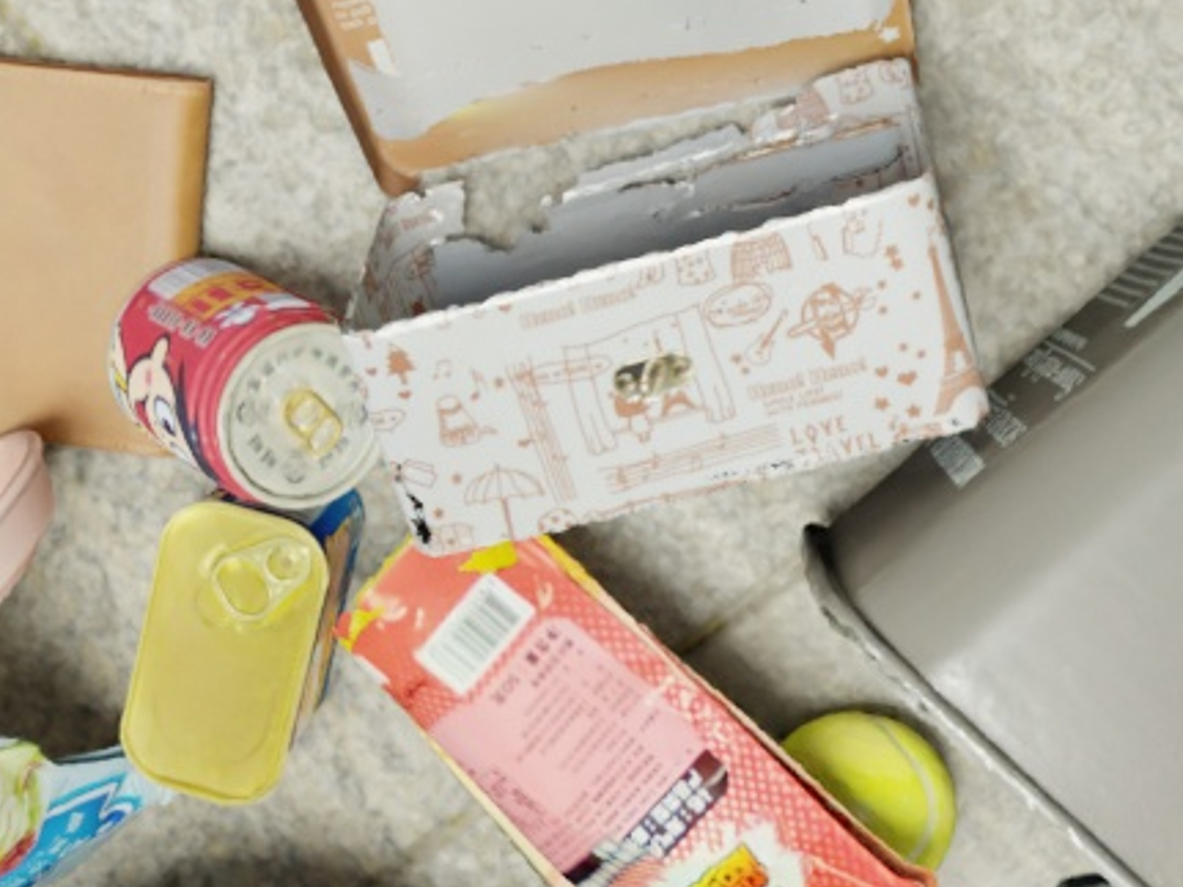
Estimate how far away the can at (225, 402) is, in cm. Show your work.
Endpoints: (129, 297), (368, 470)
Actual size ≈ 9.6 cm
Size in the image = √((368 − 129)² + (470 − 297)²) = 295 px
Focal length ≈ 2520 px
Distance from the camera = focal length × actual size / size in the image = 2520 × 9.6 / 295 = 82.0 cm
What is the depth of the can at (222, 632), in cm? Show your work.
Endpoints: (261, 511), (196, 798)
Actual size ≈ 10.1 cm
Size in the image = √((261 − 196)² + (798 − 511)²) = 294 px
Distance from the camera = focal length × actual size / size in the image = 2520 × 10.1 / 294 = 86.6 cm
